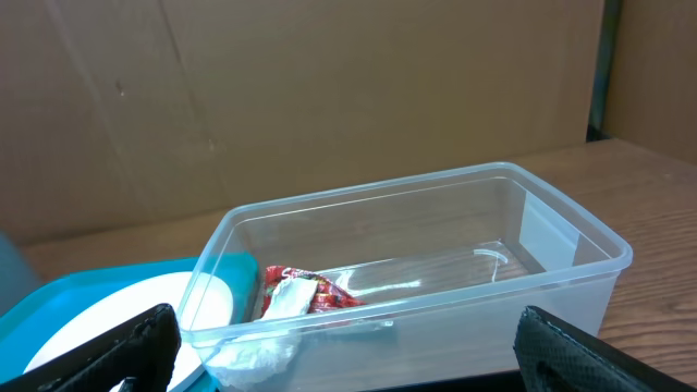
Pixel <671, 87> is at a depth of 21.1 inches.
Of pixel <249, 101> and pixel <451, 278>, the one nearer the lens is pixel <451, 278>.
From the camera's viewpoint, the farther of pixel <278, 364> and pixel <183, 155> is pixel <183, 155>.
